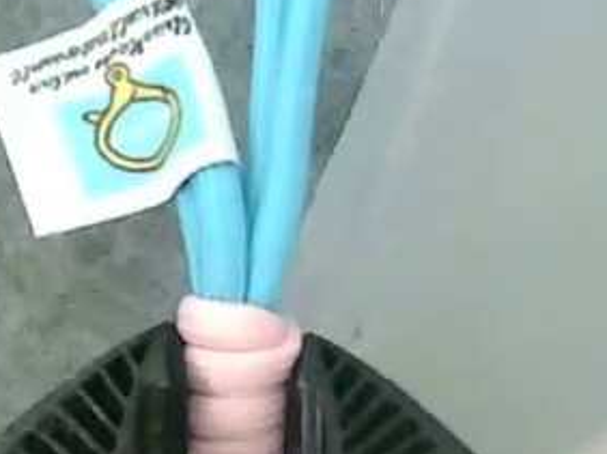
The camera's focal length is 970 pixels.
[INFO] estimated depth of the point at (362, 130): 204 millimeters.
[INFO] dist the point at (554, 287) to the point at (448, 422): 37 millimeters.
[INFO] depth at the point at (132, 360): 118 millimeters.
